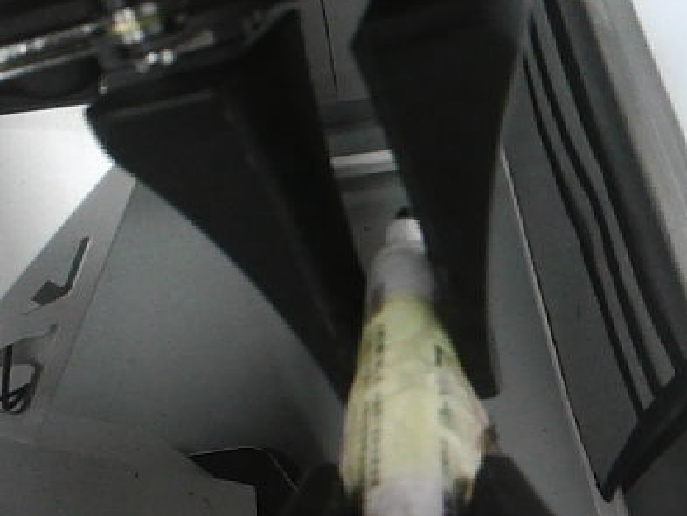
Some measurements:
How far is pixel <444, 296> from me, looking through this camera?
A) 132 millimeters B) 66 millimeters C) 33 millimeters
A) 132 millimeters
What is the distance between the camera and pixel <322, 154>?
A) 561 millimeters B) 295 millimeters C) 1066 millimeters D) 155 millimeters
D) 155 millimeters
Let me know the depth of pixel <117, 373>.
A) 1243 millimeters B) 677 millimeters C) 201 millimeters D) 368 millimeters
A) 1243 millimeters
